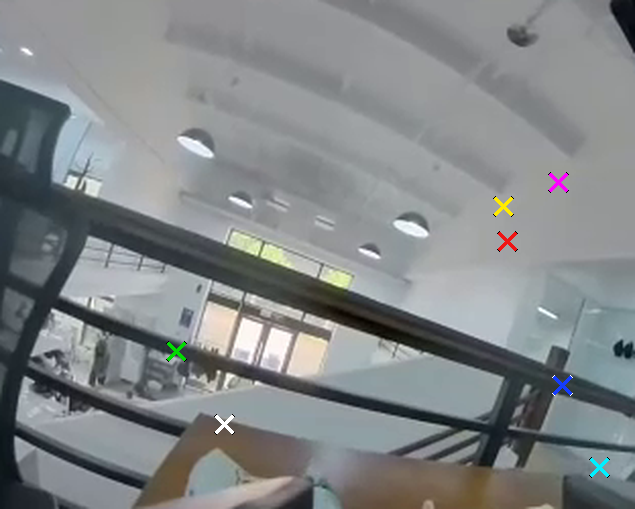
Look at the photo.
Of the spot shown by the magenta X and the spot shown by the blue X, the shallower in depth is the spot shown by the blue X.
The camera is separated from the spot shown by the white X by 49 cm.
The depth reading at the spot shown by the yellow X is 412 cm.
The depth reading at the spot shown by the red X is 366 cm.
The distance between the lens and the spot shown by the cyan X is 205 cm.
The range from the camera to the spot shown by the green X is 67 cm.
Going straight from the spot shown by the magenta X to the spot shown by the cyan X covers 387 cm.
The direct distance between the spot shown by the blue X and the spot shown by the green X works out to 107 cm.
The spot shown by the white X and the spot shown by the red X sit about 419 cm from each other.
